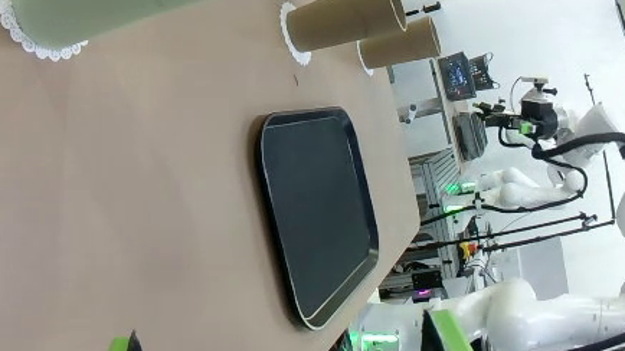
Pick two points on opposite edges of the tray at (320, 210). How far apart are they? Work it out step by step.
Physical size ≈ 26.8 cm
Edges: (296, 111), (341, 304)
Size in pixels = √((341 - 296)² + (304 - 111)²) = 198 px
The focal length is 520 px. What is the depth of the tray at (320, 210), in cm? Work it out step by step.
Depth = focal length × physical size / size in pixels = 520 × 26.8 / 198 = 70.4 cm
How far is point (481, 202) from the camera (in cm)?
252.9
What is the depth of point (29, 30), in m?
0.311
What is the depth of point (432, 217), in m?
2.530
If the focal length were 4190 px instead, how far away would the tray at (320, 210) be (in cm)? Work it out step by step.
Depth = focal length × physical size / size in pixels = 4190 × 26.8 / 198 = 567.1 cm
